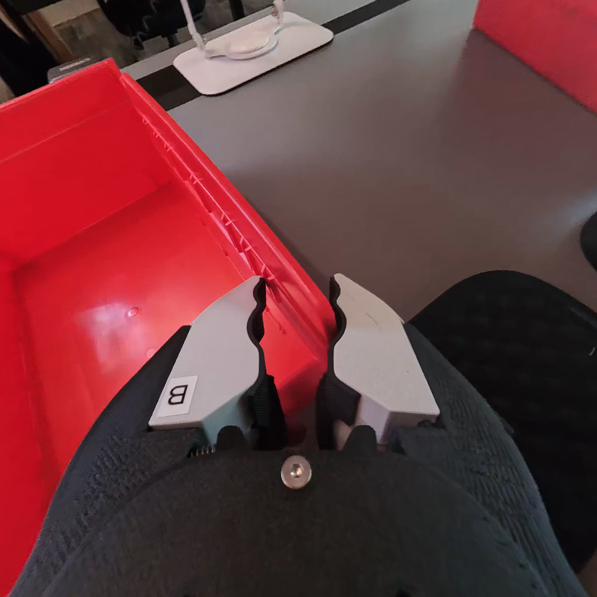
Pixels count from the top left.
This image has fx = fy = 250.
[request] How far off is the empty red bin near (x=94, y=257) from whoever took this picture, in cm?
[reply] The depth is 24.3 centimeters.
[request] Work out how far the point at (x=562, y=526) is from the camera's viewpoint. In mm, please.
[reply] It's about 116 millimeters away.
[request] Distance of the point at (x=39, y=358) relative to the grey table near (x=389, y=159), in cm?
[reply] Roughly 35.8 centimeters.
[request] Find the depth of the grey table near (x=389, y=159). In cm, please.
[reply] The camera is 25.9 centimeters from the grey table near (x=389, y=159).
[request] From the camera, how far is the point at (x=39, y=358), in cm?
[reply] Somewhere near 20.2 centimeters.
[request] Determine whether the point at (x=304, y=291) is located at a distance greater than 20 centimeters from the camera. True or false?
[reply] False
